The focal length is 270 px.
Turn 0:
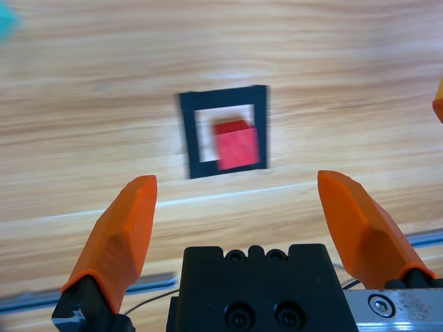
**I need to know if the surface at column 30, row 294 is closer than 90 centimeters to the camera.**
yes

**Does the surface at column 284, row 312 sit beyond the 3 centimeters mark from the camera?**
yes

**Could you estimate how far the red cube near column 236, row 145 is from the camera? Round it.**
29 centimeters

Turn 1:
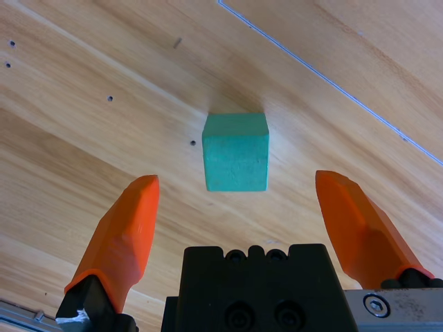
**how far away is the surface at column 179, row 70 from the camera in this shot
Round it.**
18 centimeters

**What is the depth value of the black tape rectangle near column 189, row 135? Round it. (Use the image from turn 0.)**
31 centimeters

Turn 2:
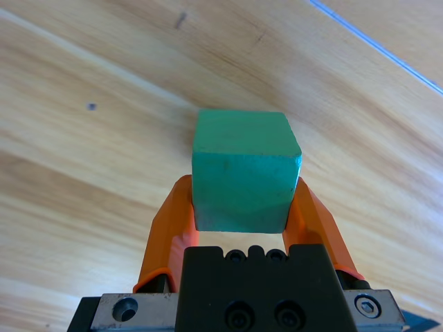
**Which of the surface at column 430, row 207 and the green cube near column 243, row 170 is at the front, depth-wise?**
the green cube near column 243, row 170

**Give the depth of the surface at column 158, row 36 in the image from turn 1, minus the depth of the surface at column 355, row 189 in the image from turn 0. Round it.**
6 centimeters

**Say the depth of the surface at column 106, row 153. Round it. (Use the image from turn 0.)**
31 centimeters

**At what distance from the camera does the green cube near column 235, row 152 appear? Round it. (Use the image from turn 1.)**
16 centimeters

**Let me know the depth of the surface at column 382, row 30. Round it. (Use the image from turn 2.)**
12 centimeters

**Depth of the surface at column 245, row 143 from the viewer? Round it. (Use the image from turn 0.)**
29 centimeters

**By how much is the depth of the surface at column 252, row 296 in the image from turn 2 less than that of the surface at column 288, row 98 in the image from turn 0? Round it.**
25 centimeters

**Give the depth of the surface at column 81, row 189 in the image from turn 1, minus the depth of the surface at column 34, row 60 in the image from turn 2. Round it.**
11 centimeters

